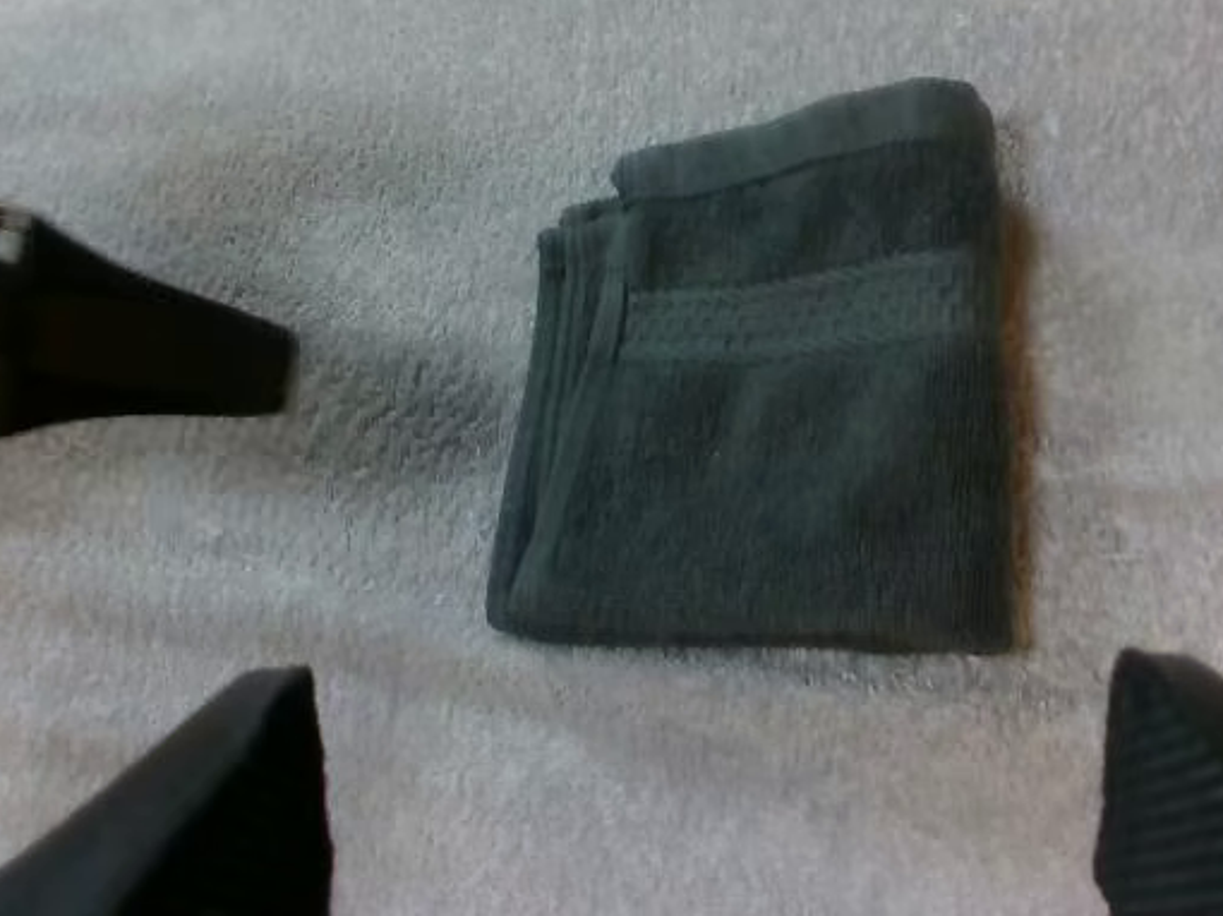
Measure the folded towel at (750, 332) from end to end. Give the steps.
Real size ≈ 13.5 cm
Edge pixels: (750, 125), (750, 646)
Apparent size = 646 - 125 = 521 px
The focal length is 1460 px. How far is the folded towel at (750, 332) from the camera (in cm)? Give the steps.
Depth = focal length · real size / apparent size = 1460 · 13.5 / 521 = 37.8 cm
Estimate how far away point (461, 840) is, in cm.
39.0
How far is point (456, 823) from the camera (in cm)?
39.2
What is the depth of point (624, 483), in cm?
37.0
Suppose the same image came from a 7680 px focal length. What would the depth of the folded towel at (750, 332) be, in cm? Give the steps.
Depth = focal length · real size / apparent size = 7680 · 13.5 / 521 = 199.0 cm
